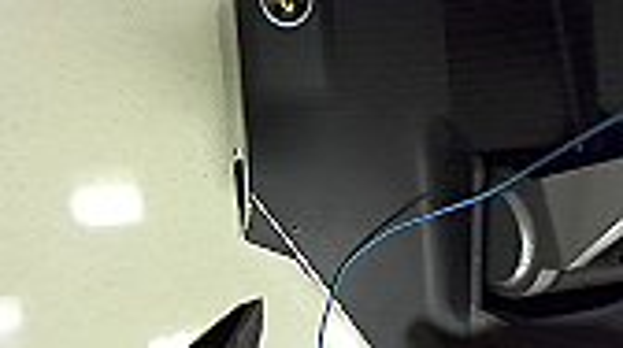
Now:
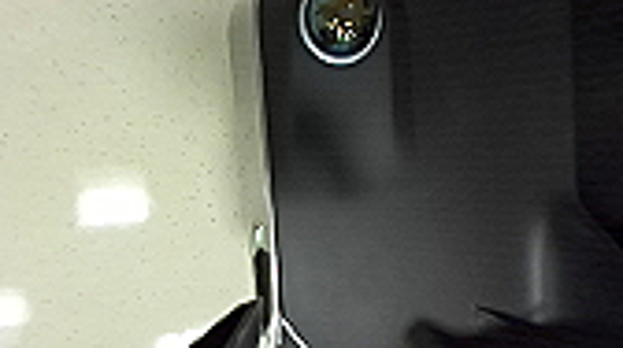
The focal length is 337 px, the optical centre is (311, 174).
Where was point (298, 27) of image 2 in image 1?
[258, 2]
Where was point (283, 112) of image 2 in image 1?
[250, 59]
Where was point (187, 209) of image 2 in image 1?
[183, 164]
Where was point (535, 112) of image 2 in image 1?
[421, 62]
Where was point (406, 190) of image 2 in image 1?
[333, 112]
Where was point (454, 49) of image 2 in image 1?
[364, 20]
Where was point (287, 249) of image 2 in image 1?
[254, 150]
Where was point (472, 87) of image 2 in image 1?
[377, 44]
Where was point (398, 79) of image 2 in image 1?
[327, 38]
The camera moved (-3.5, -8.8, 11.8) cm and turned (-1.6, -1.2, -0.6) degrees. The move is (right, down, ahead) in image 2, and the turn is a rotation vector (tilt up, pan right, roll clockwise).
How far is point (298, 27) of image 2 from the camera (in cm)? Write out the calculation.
Same point in image 1: (258, 2)
Lens distortion: small
Without the rotation = (258, 2) rotated by (1.6, 1.2, 0.6) degrees = (266, -10)
Parallax in y = -10 − 27 = -37 px
Pixels from centre = -10 − 174 = -184 px
Depth = (focal length × move down − pixels from centre × move ahead) ÷ parallax = (337 × (-8.8) − (-184) × 11.8) ÷ (-37) = (-2965.6 − (-2171.2)) ÷ (-37) = -794.4 ÷ (-37) = 21.5 cm
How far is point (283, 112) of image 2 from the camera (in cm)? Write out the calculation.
Same point in image 1: (250, 59)
Lens distortion: small
Without the rotation = (250, 59) rotated by (1.6, 1.2, 0.6) degrees = (258, 48)
Parallax in y = 48 − 112 = -64 px
Pixels from centre = 48 − 174 = -126 px
Depth = (focal length × move down − pixels from centre × move ahead) ÷ parallax = (337 × (-8.8) − (-126) × 11.8) ÷ (-64) = (-2965.6 − (-1486.8)) ÷ (-64) = -1478.8 ÷ (-64) = 23.1 cm
